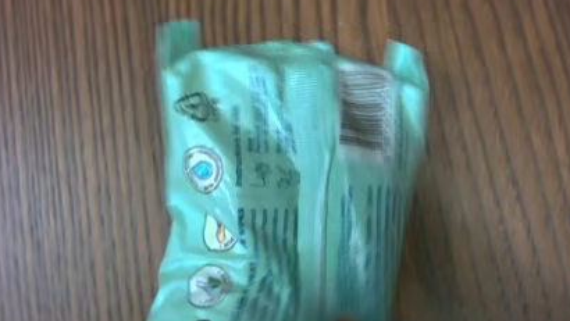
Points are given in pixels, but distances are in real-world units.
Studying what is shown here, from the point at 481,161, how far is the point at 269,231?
76 mm

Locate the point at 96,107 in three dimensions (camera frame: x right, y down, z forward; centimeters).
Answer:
(-6.3, -1.8, 15.6)

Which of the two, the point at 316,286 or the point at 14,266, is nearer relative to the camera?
the point at 316,286

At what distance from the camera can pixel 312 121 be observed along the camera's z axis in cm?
12.2

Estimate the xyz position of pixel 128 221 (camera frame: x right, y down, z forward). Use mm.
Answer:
(-52, 21, 152)

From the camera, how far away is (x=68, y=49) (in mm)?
158

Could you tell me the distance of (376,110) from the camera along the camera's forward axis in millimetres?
128

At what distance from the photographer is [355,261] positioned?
0.383 feet

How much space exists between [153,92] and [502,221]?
4.84 inches

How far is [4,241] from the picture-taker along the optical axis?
6.13 inches

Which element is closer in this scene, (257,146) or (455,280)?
(257,146)

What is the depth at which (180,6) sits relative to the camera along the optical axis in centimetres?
15.6

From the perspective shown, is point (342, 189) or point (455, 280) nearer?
point (342, 189)

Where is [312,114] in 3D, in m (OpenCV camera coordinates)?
(0.008, -0.012, 0.122)

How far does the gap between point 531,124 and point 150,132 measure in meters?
0.13

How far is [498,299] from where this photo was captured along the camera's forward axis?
0.461 feet

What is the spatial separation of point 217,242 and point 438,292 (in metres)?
0.08

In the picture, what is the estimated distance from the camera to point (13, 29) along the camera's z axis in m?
0.16

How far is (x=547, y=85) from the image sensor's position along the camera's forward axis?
14.4 cm

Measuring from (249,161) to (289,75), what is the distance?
1.02 inches
